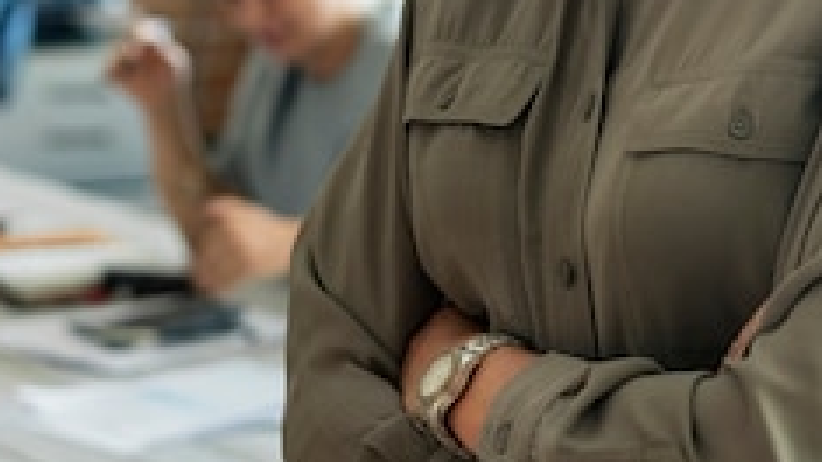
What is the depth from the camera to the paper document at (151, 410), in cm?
305.3
